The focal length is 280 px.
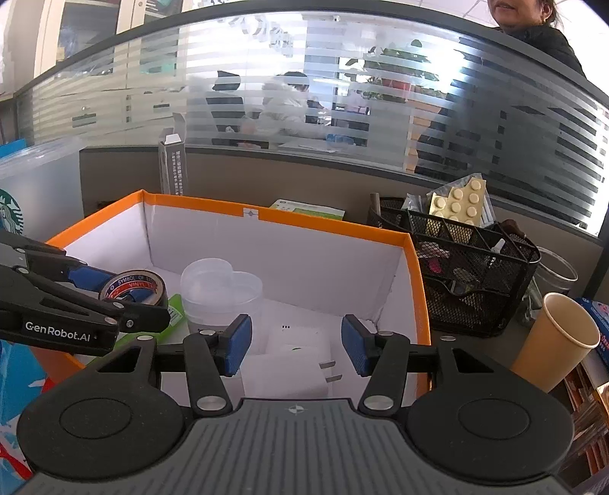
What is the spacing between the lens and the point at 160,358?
3.07 inches

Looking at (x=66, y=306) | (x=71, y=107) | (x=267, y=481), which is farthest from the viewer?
(x=71, y=107)

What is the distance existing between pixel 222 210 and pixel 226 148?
15.3cm

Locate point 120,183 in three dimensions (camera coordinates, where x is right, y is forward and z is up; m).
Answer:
(-0.338, 0.436, 0.121)

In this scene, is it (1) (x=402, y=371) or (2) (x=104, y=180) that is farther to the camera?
(2) (x=104, y=180)

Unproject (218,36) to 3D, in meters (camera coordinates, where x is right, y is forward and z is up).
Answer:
(-0.114, 0.297, 0.291)

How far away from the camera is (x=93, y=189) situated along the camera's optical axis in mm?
462

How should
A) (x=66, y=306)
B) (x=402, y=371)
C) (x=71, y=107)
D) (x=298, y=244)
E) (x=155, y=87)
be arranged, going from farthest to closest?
(x=71, y=107) → (x=155, y=87) → (x=298, y=244) → (x=66, y=306) → (x=402, y=371)

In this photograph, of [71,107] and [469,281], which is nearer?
[469,281]

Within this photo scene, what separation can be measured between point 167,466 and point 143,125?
49.3 cm

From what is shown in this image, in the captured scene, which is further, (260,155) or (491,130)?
(260,155)

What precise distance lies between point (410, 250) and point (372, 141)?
0.17 metres

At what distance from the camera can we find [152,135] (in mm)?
390

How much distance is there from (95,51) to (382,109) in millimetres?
535

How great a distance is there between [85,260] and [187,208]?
0.388 ft

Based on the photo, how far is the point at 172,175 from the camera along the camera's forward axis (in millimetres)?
326

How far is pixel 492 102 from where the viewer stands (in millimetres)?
255

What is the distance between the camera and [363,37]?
264 millimetres

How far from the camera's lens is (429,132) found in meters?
0.30

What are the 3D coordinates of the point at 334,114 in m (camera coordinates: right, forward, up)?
(0.037, 0.320, 0.162)

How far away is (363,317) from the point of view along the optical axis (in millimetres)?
275

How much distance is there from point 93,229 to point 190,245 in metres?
0.11

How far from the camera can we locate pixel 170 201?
0.27 meters
